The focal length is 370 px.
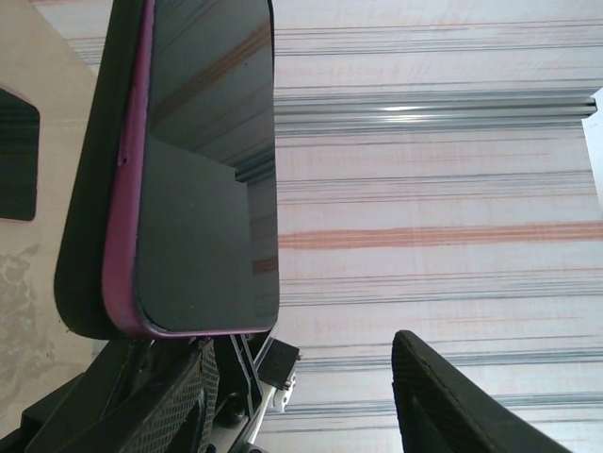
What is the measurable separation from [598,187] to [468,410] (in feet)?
2.873

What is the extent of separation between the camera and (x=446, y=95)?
0.712m

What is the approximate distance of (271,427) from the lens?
629 millimetres

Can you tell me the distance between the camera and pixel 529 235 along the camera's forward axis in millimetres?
701

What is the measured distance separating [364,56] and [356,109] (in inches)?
5.34

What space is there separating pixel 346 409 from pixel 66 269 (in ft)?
2.158

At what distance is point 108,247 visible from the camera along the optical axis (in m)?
0.072

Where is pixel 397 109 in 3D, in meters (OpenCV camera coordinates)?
(0.198, -0.227, 0.730)

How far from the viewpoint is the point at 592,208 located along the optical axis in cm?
71.2

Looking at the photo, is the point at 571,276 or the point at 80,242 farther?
the point at 571,276

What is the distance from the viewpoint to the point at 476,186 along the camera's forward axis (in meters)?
0.723

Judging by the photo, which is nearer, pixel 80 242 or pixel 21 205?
pixel 80 242

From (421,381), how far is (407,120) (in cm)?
73.2

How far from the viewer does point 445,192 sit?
72.1 centimetres

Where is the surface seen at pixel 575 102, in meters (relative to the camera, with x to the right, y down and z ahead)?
(0.557, -0.244, 0.729)

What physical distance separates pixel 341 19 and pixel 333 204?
1.049 ft

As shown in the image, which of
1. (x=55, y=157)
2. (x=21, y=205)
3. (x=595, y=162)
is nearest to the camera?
(x=21, y=205)

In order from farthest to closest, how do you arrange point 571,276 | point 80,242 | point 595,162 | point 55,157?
point 595,162 > point 571,276 > point 55,157 > point 80,242

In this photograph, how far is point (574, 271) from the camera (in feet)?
2.250

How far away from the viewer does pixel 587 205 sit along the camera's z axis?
28.08 inches

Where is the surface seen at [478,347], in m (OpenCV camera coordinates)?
(0.325, 0.223, 0.657)

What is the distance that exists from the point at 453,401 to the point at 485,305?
0.698 m

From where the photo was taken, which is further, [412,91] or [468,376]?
[412,91]
